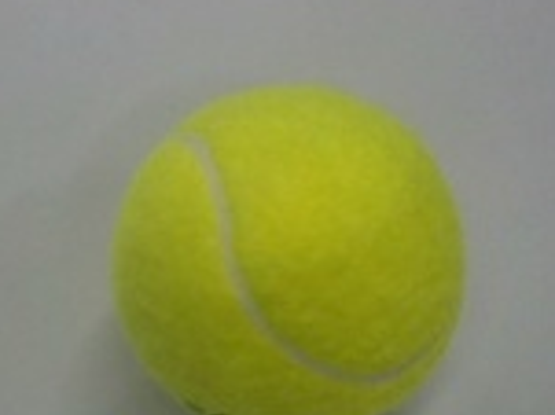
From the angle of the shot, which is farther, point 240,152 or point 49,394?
point 49,394

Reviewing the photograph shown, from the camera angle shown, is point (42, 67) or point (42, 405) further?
point (42, 67)

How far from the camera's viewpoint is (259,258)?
12.3 cm

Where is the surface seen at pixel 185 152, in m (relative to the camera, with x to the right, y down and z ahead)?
(-0.016, -0.009, 0.134)

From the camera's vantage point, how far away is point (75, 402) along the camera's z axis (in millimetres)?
163

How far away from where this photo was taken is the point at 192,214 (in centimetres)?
12.8

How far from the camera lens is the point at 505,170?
21.5 centimetres

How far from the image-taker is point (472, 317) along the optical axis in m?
0.191

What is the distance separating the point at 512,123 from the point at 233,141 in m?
0.117

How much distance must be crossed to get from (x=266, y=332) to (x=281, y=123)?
0.035 meters

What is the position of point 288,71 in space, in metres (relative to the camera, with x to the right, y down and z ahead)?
(0.003, -0.036, 0.217)

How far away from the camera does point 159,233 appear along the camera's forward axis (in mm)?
130

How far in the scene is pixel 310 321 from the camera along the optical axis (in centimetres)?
12.3

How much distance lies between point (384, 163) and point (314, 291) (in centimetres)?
2.5

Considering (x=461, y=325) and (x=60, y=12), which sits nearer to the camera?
(x=461, y=325)

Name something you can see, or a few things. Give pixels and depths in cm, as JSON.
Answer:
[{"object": "ball", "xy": [288, 262], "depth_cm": 12.3}]

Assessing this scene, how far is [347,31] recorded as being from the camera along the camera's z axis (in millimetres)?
229

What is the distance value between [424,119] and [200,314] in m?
0.113
